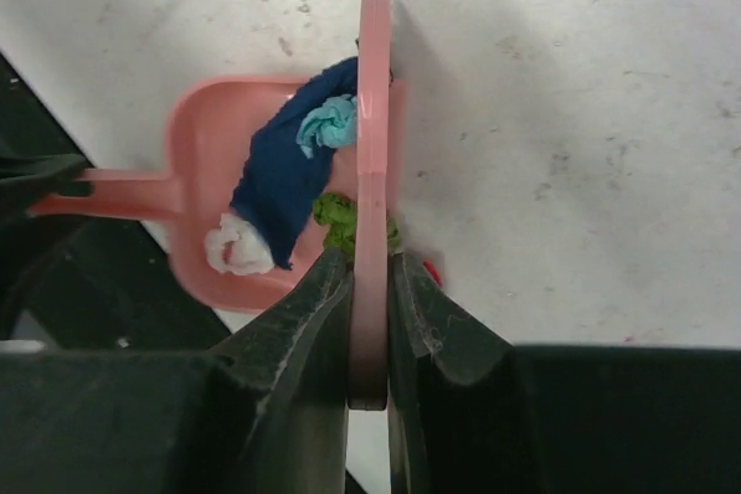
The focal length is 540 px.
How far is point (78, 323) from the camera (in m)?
0.396
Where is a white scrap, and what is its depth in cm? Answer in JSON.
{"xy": [236, 248], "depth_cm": 31.8}
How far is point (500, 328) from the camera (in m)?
0.319
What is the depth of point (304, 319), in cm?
9.1
